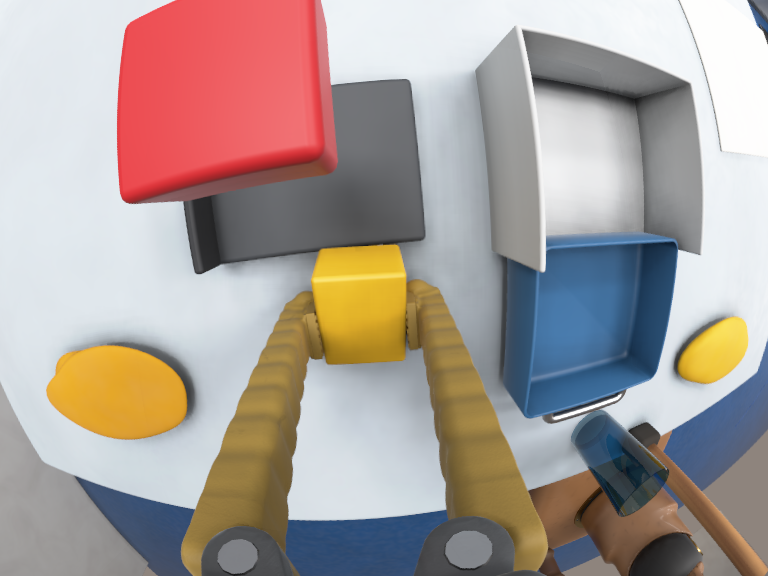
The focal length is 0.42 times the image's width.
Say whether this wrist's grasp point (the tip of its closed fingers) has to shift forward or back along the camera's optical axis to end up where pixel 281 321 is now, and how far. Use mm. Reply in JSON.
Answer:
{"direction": "back", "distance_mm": 43}

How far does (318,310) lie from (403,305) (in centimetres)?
5.2

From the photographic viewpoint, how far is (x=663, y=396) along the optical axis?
0.311 meters

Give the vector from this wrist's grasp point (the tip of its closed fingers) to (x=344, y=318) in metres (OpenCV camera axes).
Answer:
(-0.009, 0.000, -0.038)

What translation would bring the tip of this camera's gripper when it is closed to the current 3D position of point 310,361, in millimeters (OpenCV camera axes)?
(-47, 43, 29)

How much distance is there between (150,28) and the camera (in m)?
0.036

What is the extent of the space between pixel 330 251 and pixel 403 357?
0.087m

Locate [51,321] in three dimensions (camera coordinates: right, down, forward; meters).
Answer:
(-0.409, 0.041, 0.238)

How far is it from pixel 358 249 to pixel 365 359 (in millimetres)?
75

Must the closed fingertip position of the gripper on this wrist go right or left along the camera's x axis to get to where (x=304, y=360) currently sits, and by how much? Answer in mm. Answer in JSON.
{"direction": "left", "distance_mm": 30}

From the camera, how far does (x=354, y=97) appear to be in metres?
0.193

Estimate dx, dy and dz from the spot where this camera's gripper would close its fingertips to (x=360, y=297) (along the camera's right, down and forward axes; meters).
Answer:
(0.001, -0.013, -0.045)

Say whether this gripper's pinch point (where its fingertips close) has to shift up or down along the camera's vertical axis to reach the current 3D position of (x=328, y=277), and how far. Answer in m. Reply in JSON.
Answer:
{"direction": "up", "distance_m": 0.025}

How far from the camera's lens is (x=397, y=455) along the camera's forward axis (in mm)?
295

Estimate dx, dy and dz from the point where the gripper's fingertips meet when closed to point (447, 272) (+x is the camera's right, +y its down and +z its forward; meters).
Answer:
(0.065, -0.031, 0.015)

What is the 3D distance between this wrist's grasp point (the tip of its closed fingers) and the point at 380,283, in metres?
0.055

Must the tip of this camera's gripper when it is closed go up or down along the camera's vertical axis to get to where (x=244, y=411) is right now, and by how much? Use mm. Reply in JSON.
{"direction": "down", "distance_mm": 25}

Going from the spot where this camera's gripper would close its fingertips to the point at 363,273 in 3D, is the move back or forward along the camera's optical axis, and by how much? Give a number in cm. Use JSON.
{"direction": "back", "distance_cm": 4.9}

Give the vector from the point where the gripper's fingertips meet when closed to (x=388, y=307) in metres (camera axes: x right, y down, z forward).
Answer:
(0.018, -0.007, -0.040)

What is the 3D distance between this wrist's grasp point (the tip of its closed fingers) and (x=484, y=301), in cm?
10.1
